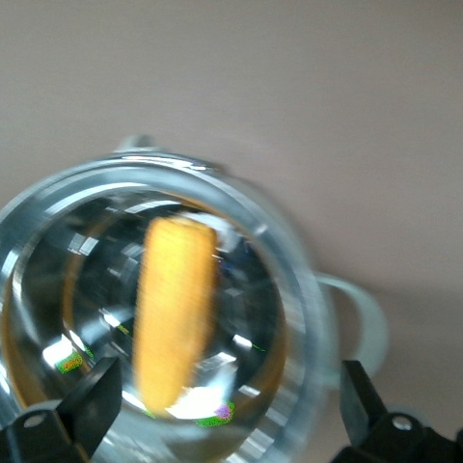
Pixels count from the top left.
To fit around the corn near (174,323), the fingers should spread 0.060 m.
The real-world length of the corn near (174,323) comes to approximately 0.155 m.
From where the picture was taken, the lid near (54,285) is about 0.288 m away.
